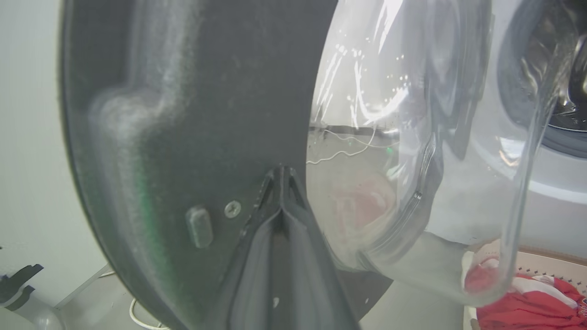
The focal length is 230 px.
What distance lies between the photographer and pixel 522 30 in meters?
0.297

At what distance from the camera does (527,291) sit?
0.383 m

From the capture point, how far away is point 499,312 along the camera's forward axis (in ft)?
1.259

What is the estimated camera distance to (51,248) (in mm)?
531

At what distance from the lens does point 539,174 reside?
1.250 feet

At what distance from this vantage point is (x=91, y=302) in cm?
66.7

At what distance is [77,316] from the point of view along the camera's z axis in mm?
633

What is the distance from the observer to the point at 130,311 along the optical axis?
62.1cm
